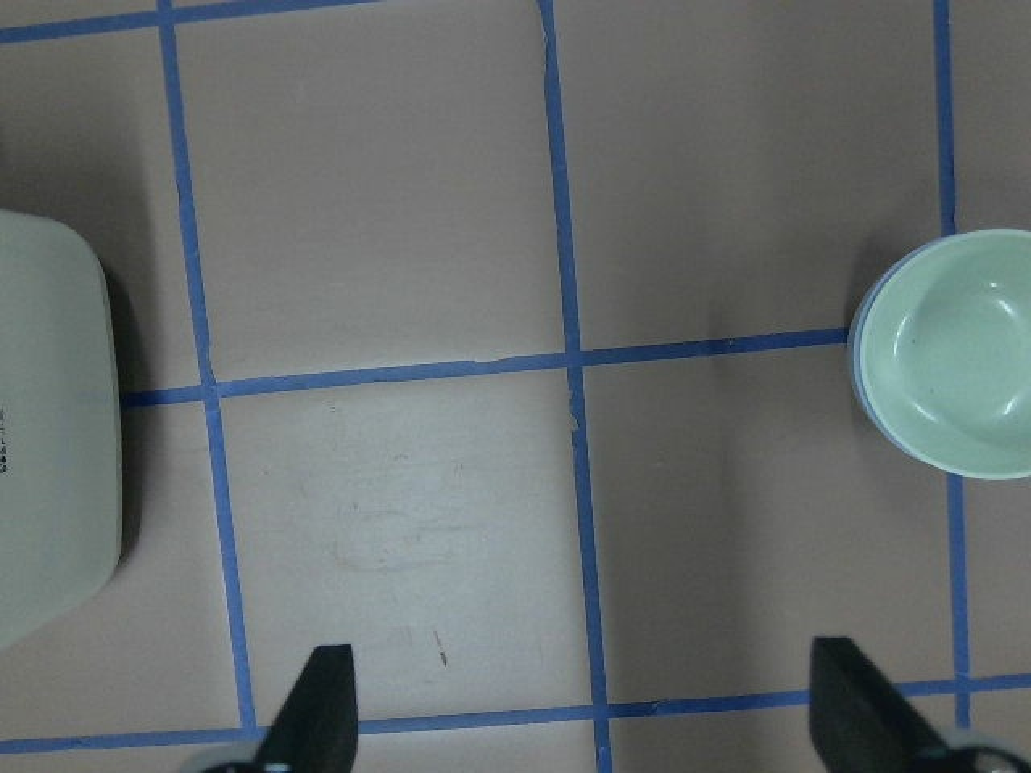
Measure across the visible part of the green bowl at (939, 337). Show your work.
Actual span ≈ 12.9 cm
Edge pixels: (939, 240), (939, 467)
Span in pixels = 467 − 240 = 227 px
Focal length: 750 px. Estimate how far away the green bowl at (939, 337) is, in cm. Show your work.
Distance from the camera = focal length × actual span / span in pixels = 750 × 12.9 / 227 = 42.6 cm
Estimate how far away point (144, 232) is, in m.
0.484
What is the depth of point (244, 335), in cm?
48.8
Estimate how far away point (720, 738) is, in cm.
50.1
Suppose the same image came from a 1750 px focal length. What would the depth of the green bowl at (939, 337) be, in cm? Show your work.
Distance from the camera = focal length × actual span / span in pixels = 1750 × 12.9 / 227 = 99.4 cm
